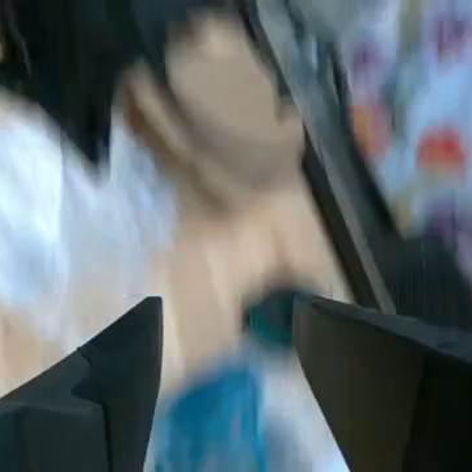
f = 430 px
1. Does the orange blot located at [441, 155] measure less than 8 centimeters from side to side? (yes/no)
no
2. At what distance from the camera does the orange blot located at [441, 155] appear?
117.3 centimeters
